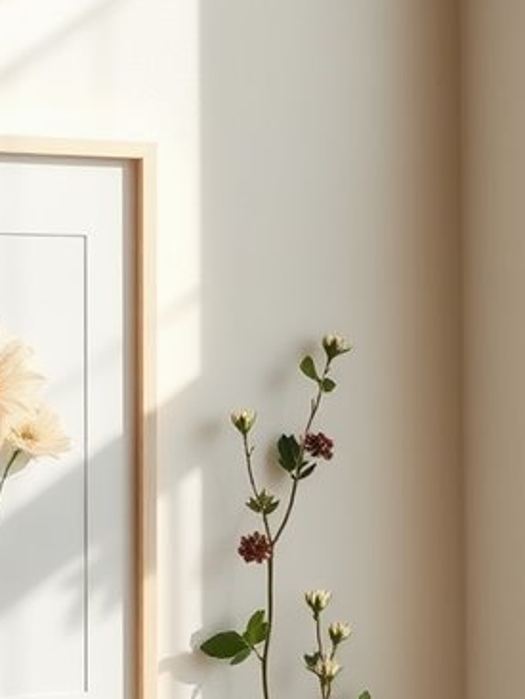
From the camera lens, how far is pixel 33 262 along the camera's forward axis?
5.78 feet

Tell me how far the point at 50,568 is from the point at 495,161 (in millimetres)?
673

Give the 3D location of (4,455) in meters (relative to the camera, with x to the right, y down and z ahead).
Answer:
(-0.26, 0.11, 1.73)

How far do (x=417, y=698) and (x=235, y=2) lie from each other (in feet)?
2.63

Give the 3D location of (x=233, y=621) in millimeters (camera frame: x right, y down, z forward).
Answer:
(-31, 295, 1865)

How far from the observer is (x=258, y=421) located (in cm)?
189

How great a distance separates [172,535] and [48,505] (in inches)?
5.8

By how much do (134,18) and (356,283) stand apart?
38 cm

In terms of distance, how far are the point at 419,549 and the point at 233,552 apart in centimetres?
23

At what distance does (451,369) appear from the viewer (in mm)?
2003

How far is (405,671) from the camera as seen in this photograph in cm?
196

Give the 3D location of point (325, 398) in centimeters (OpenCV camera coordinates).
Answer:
(7, 5, 193)

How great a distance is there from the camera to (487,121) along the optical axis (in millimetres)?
1971

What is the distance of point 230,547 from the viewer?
6.12 feet

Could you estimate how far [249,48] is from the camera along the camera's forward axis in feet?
6.22

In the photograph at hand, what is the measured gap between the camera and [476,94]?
6.53 feet

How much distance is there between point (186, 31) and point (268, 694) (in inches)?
28.3

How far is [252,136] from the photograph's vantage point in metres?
1.90
